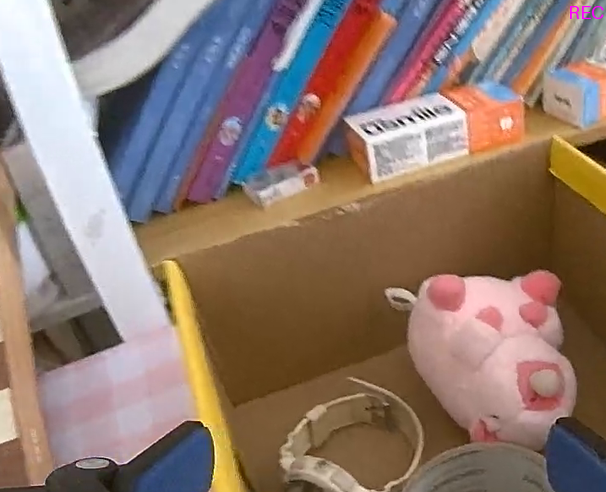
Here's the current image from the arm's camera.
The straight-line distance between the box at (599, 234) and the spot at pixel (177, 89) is 32.4 cm.
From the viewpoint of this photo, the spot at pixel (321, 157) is 52.2 cm away.
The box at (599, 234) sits 32.7 cm from the camera.
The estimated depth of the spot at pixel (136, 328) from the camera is 46.0 cm.
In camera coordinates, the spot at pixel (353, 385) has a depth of 37.7 cm.
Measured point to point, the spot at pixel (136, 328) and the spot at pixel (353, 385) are 17.8 cm apart.
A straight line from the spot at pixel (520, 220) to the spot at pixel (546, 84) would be 23.1 cm long.
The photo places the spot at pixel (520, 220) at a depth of 36.8 cm.
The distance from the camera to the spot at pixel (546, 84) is 53.4 cm.
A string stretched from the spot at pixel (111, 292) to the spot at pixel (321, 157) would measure 20.3 cm.
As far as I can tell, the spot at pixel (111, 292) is 44.1 cm from the camera.
